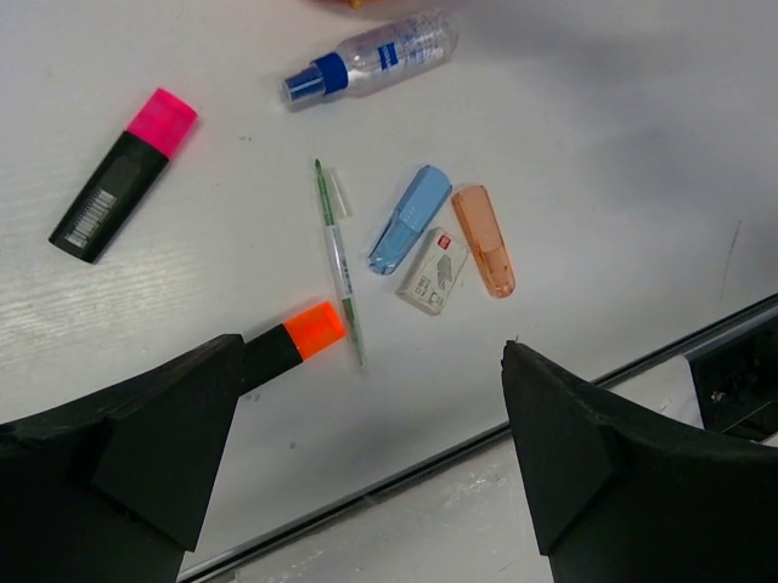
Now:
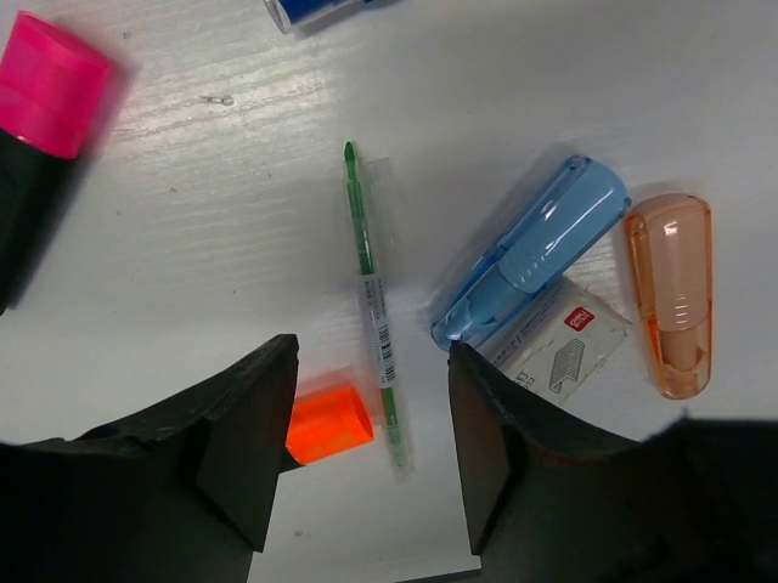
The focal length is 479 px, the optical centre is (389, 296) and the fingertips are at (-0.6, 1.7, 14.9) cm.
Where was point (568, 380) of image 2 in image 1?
[447, 281]
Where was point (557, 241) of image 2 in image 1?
[424, 203]
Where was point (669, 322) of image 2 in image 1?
[485, 246]
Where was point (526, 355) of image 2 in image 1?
[422, 265]
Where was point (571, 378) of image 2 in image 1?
[448, 279]
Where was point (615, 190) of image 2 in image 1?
[444, 179]
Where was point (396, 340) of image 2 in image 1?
[349, 270]
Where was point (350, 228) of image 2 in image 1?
[319, 202]
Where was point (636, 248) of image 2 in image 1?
[459, 210]
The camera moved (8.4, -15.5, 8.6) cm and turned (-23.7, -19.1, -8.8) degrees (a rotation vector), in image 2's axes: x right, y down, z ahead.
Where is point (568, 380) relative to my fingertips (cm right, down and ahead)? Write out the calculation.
Match in image 1: (447, 281)
Lens distortion: small
Corrected for the turn = (447, 281) rotated by (23.7, 19.1, 8.8) degrees = (661, 78)
Parallax in y = 78 - 380 = -302 px
Pixels from centre = 78 - 296 = -218 px
Depth = (focal length * move down - pixels from centre * move ahead) / parallax = (479 * (-15.5) - (-218) * 8.6) / (-302) = (-7424.5 - (-1874.8)) / (-302) = -5549.7 / (-302) = 18.4 cm
Right of the camera = (x - centre x) * depth / focal length = (568 - 389) * 18.4 / 479 = 6.9 cm
Down from the camera = (y - centre y) * depth / focal length = (380 - 296) * 18.4 / 479 = 3.2 cm
From the fingertips = (right, down, depth) - fingertips = (6.9, 3.2, 18.4) - (-0.6, 1.7, 14.9) = (7.5, 1.5, 3.5) cm
Between the fingers? no
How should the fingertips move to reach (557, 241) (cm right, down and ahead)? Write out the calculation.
Match in image 1: (424, 203)
Lens distortion: small
Corrected for the turn = (424, 203) rotated by (23.7, 19.1, 8.8) degrees = (661, -37)
Parallax in y = -37 - 241 = -278 px
Pixels from centre = -37 - 296 = -333 px
Depth = (focal length * move down - pixels from centre * move ahead) / parallax = (479 * (-15.5) - (-333) * 8.6) / (-278) = (-7424.5 - (-2863.8)) / (-278) = -4560.7 / (-278) = 16.4 cm
Right of the camera = (x - centre x) * depth / focal length = (557 - 389) * 16.4 / 479 = 5.8 cm
Down from the camera = (y - centre y) * depth / focal length = (241 - 296) * 16.4 / 479 = -1.9 cm
From the fingertips = (right, down, depth) - fingertips = (5.8, -1.9, 16.4) - (-0.6, 1.7, 14.9) = (6.4, -3.6, 1.5) cm
Between the fingers? no
